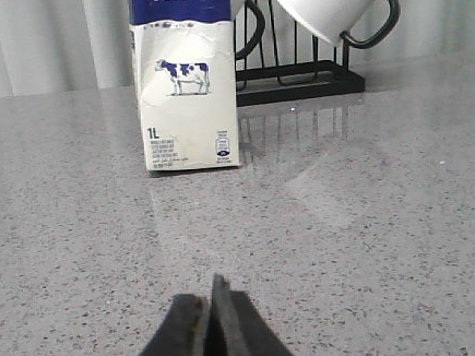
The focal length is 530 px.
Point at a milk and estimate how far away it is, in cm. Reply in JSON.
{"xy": [178, 7], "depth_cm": 37.3}
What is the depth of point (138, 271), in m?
0.299
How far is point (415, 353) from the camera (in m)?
0.218
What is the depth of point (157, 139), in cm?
41.0
